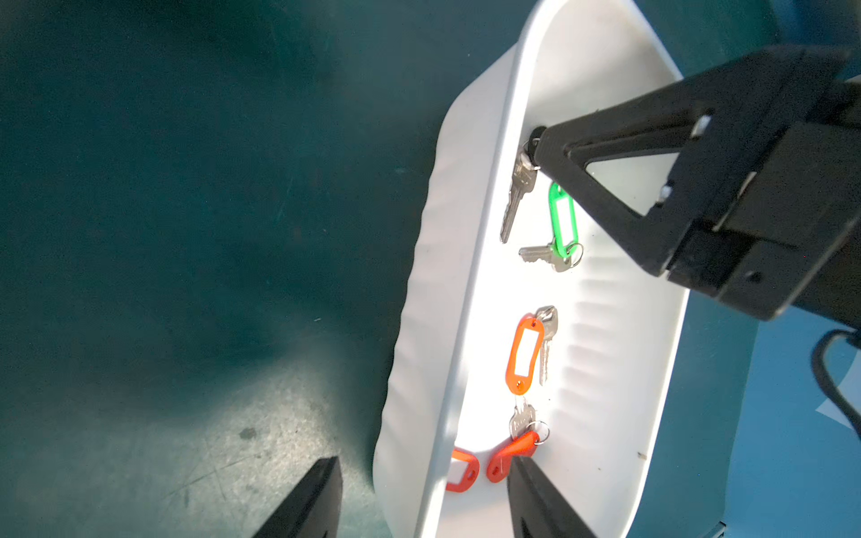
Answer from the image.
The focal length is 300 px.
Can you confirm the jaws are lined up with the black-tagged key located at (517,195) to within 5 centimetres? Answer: nope
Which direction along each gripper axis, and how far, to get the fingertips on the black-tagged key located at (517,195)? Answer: 5.1 centimetres to the right; 5.4 centimetres up; 10.9 centimetres forward
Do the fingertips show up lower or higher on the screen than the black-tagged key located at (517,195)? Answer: lower
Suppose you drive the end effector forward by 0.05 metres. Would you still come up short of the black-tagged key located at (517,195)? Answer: yep
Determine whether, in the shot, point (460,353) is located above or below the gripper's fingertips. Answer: above
